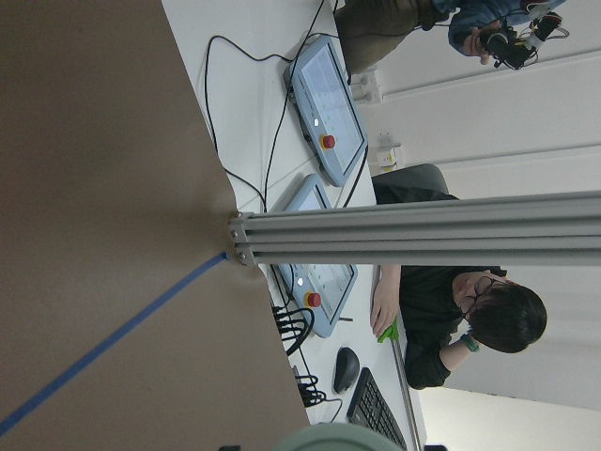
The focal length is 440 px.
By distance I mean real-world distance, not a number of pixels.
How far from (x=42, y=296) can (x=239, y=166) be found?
43.0 centimetres

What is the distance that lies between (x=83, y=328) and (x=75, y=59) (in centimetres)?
23.8

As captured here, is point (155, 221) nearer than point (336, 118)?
Yes

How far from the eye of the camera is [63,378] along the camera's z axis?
37.6cm

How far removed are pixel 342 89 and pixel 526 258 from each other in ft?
2.310

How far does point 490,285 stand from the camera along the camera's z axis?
1.253 m

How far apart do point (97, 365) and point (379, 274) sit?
0.967 metres

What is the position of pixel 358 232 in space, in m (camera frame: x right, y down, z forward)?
(0.065, 0.006, 0.494)

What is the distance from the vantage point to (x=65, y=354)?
1.238 feet

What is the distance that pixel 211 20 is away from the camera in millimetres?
683

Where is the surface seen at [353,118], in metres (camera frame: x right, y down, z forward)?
(0.131, -0.268, 1.078)

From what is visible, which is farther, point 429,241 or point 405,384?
point 405,384

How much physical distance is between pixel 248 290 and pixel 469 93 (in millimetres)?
1987

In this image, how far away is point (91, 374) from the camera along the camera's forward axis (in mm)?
399

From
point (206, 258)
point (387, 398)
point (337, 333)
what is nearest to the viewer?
point (206, 258)

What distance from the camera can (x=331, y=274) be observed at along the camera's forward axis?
975mm

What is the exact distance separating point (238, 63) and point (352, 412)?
0.872m

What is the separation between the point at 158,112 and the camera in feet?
1.506

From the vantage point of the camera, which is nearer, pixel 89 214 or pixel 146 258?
pixel 89 214

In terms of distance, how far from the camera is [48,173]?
1.192 feet

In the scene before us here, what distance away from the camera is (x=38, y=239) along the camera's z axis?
0.357 meters

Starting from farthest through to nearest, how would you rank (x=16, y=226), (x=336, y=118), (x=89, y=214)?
(x=336, y=118), (x=89, y=214), (x=16, y=226)

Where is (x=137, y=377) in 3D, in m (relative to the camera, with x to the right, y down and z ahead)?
(-0.166, 0.152, 0.443)
